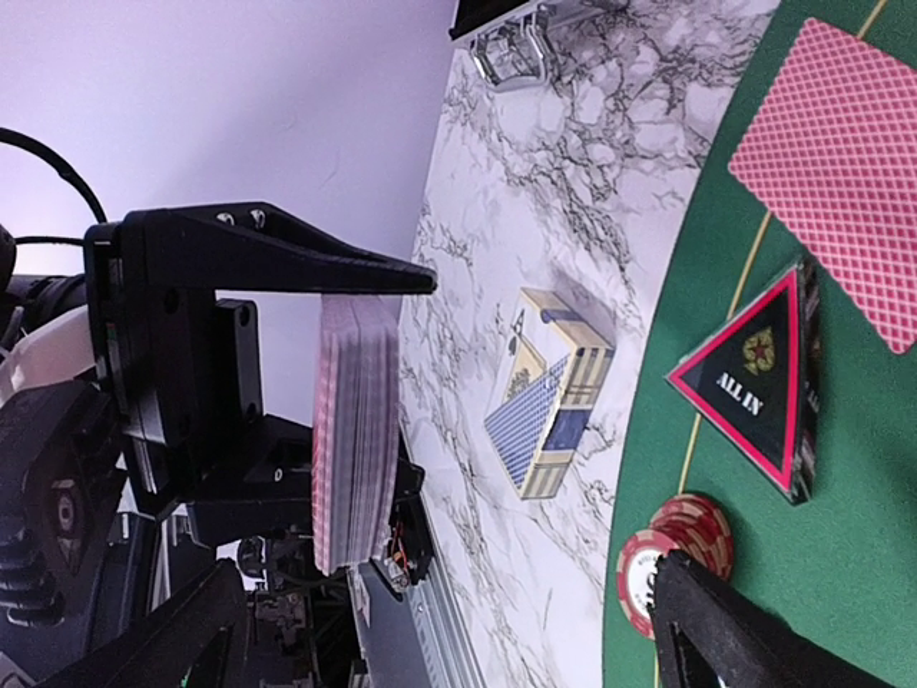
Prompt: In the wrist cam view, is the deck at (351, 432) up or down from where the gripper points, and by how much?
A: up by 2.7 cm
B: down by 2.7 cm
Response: A: up by 2.7 cm

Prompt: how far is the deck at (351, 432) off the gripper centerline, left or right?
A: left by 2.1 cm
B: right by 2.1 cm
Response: A: left by 2.1 cm

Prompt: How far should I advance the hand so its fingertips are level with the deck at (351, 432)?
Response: 2.0 cm

